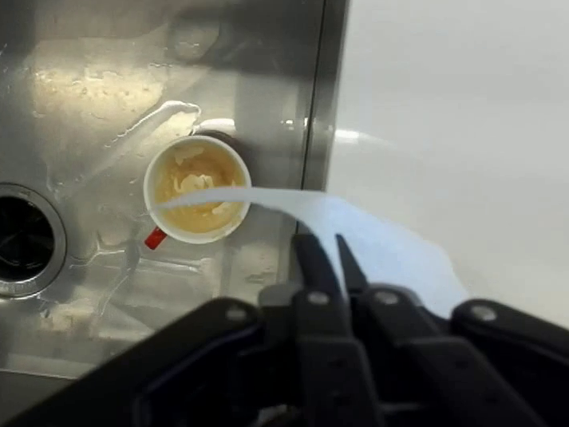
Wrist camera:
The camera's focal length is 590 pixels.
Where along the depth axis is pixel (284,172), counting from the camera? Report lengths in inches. 22 in
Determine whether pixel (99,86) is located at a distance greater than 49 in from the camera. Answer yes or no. no
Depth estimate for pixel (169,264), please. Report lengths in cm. 57 cm
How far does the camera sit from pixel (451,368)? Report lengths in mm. 100 mm
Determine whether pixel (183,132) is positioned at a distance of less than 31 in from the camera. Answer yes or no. yes
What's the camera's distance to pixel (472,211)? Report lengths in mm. 397 mm
